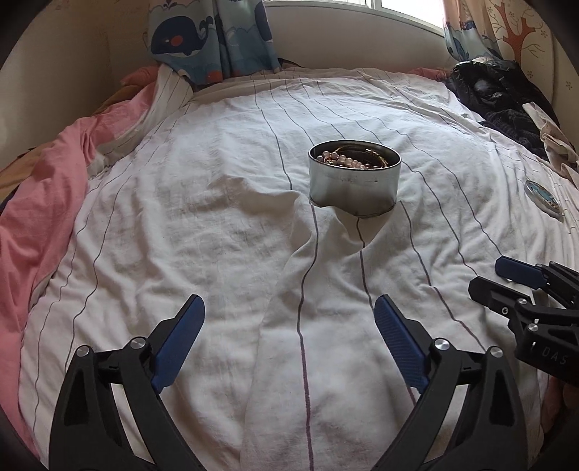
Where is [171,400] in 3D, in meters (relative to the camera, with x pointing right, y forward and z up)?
(-0.062, 0.083, -0.087)

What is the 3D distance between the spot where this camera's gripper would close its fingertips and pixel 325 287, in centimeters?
3.1

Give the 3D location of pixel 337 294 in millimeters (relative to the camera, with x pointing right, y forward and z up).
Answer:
(34, 143, -39)

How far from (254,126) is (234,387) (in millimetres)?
417

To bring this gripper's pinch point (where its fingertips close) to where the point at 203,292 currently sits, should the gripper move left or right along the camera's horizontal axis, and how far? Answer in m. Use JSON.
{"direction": "left", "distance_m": 0.058}

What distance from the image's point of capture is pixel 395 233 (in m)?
0.17

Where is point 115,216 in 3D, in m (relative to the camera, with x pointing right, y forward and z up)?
(-0.208, 0.210, 0.024)

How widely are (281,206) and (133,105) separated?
532mm

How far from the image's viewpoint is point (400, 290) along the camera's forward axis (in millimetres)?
142

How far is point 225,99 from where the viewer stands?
625mm

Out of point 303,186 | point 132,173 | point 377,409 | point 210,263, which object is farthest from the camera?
point 132,173

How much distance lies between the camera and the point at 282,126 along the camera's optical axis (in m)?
0.38

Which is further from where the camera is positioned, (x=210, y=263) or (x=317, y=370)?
(x=210, y=263)

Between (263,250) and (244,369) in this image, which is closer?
(244,369)

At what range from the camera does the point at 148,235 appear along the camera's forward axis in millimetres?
181

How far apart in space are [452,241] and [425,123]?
17.83 inches

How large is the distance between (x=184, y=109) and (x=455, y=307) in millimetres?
791

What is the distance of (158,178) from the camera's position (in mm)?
250

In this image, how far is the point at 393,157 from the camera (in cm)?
20.9

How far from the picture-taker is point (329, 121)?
0.40 metres

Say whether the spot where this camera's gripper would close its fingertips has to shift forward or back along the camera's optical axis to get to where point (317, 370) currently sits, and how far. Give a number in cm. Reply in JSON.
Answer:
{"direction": "back", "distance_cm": 3.2}

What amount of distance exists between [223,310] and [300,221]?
80 millimetres

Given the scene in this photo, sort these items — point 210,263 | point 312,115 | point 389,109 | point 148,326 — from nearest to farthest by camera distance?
point 148,326 → point 210,263 → point 312,115 → point 389,109

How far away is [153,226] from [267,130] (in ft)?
0.83

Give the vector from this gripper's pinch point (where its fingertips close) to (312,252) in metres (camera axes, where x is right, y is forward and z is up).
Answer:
(0.016, 0.008, 0.024)

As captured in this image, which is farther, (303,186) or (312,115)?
(312,115)

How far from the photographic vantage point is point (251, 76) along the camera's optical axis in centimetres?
71.8
